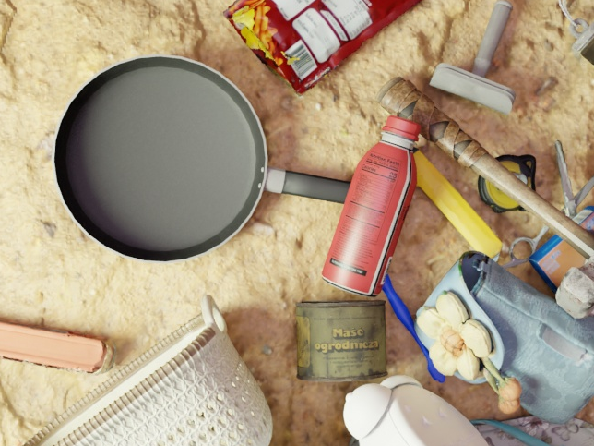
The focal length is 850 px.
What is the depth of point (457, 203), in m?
0.867
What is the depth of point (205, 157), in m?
0.838
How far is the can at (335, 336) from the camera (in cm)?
83.0
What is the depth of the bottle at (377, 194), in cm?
83.9
